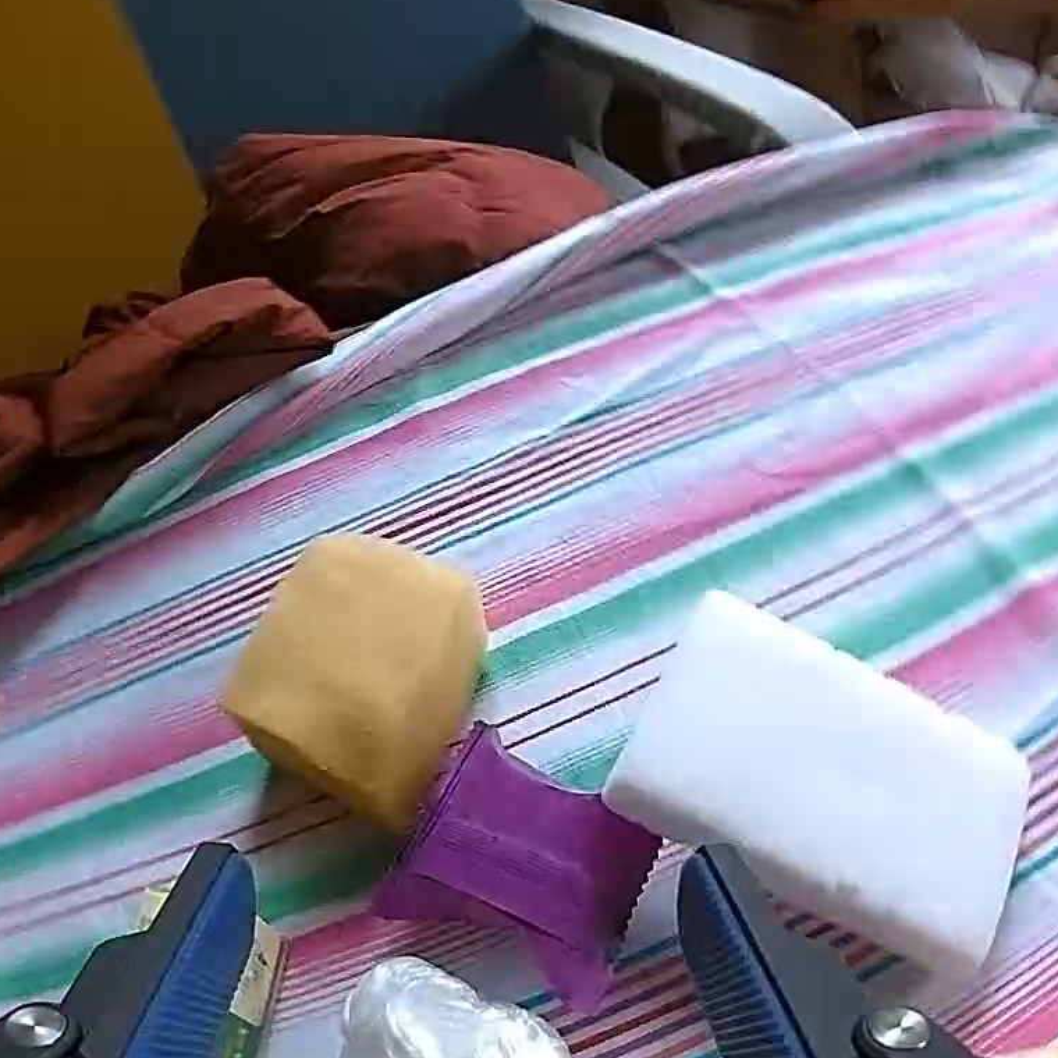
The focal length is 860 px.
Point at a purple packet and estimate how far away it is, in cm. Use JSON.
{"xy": [511, 862], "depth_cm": 18.2}
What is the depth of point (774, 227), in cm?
35.7
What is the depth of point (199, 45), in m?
0.65
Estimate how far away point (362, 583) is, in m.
0.24
